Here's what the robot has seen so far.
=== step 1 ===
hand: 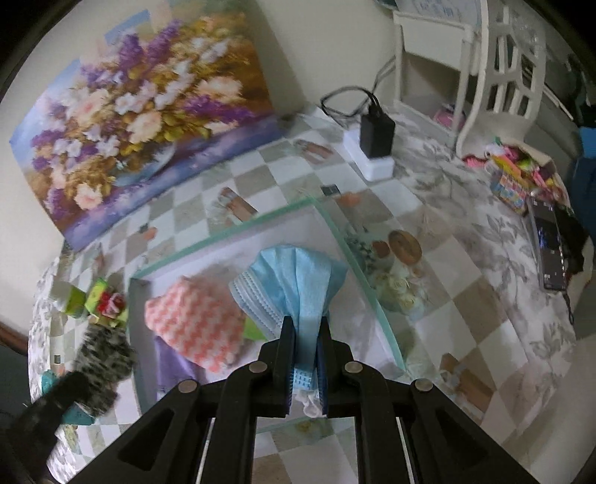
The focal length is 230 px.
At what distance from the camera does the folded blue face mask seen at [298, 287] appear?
11.9 cm
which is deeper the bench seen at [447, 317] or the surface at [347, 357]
The bench seen at [447, 317]
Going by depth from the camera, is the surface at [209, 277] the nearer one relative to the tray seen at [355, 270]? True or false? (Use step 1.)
False
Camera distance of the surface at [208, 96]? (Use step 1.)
31.0 cm
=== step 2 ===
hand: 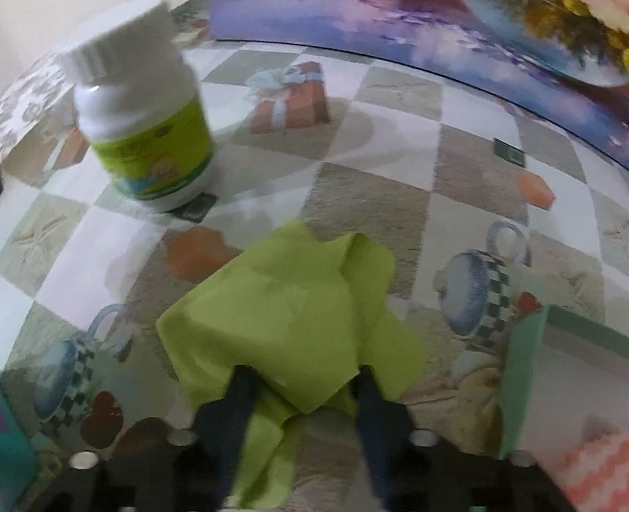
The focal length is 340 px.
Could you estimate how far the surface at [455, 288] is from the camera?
14.6 cm
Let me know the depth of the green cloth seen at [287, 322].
11.8 cm
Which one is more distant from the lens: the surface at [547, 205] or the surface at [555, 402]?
The surface at [547, 205]
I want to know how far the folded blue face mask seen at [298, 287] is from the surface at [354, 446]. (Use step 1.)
18.5 cm
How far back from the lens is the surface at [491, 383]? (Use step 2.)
12.3 cm
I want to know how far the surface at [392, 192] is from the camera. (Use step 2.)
17.4 cm
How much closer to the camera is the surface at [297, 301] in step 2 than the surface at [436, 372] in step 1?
7.1 cm
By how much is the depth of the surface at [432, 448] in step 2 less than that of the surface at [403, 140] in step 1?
31.1 cm
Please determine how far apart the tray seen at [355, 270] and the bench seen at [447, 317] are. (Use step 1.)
12.5 cm
